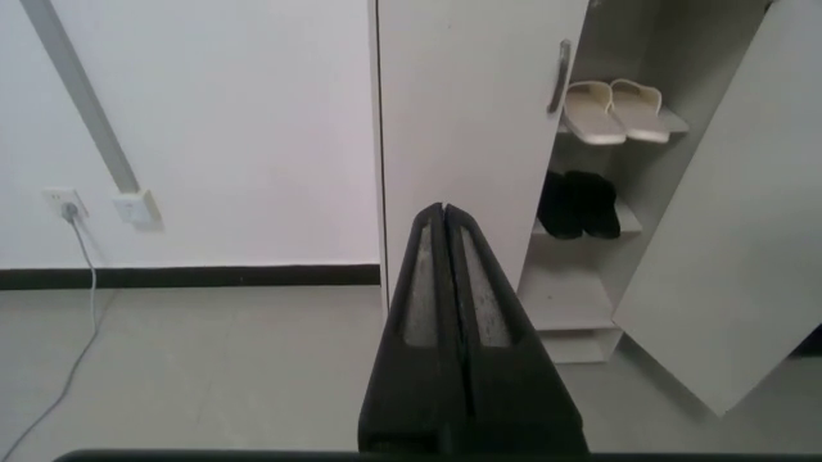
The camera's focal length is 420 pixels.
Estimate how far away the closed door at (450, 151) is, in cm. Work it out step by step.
Physical span ≈ 27.2 cm
Edges: (382, 151), (551, 151)
Span in the image = 551 − 382 = 169 px
Depth = focal length × physical span ÷ span in the image = 420 × 27.2 ÷ 169 = 67.6 cm
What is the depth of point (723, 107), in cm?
64.3
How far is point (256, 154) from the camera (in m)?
1.00
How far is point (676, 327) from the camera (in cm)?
83.0
